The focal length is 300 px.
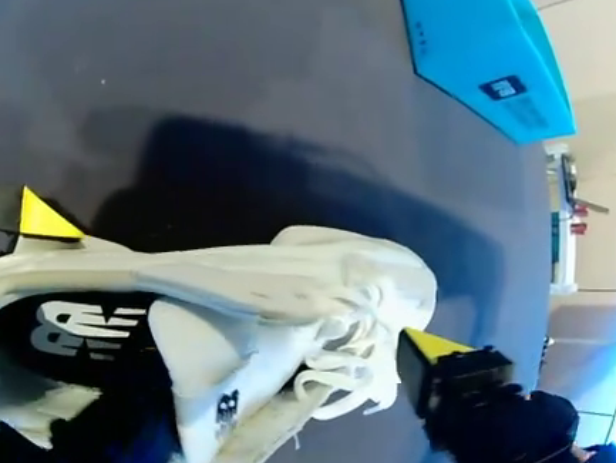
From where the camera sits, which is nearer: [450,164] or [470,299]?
[450,164]

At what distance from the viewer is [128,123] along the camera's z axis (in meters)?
0.15

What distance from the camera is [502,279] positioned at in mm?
409

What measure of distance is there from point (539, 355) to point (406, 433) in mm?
677

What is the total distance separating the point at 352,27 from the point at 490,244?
1.112 ft

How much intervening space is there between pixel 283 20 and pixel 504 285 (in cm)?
48.5

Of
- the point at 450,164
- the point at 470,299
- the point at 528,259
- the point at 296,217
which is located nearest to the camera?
the point at 296,217

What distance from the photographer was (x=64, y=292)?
0.313ft

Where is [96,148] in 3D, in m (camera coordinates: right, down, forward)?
(-0.122, -0.046, 0.136)

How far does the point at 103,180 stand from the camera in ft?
0.46

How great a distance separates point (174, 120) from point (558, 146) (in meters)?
1.77

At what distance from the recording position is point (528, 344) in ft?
1.76

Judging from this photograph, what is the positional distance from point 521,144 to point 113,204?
657 millimetres

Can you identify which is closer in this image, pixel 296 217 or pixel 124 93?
pixel 124 93

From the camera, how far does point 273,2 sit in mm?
198

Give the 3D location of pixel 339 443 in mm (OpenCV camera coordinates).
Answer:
(28, 196, 225)

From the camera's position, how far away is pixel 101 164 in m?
0.14

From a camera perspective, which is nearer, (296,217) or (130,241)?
(130,241)

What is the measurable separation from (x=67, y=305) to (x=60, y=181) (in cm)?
7.5

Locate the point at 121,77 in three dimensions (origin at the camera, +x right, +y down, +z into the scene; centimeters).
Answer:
(-11.6, -9.3, 14.1)

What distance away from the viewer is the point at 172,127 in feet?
0.53

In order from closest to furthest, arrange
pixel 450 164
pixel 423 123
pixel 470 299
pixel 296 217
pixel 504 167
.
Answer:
pixel 296 217 → pixel 423 123 → pixel 450 164 → pixel 470 299 → pixel 504 167

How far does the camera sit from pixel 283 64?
204 mm
